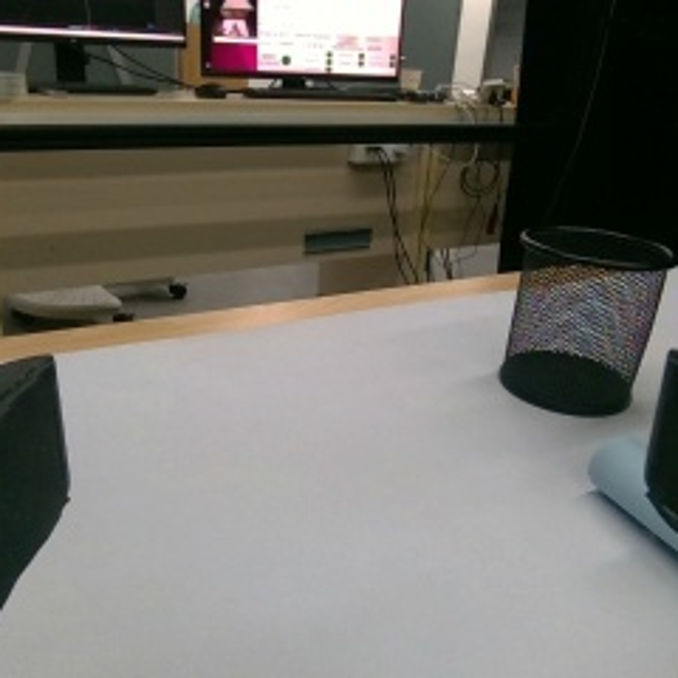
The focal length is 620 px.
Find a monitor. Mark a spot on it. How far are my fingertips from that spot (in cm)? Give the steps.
Where the fingertips would meet: pixel (344, 379), depth ~ 11.4 cm
Monitor: pixel (292, 40), depth ~ 175.4 cm
Ahead = object depth - fingertip depth = 175.4 - 11.4 = 164.0 cm
Right of the fingertips ~ -0.9 cm
Down from the fingertips ~ -86.4 cm
Total distance = sqrt(ahead**2 + right**2 + down**2) = sqrt(164.0**2 + (-0.9)**2 + (-86.4)**2) = 185.4 cm
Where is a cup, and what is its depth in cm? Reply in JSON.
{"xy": [591, 272], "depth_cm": 33.9}
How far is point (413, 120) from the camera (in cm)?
158.4
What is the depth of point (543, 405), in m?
0.381
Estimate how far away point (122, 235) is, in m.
1.467
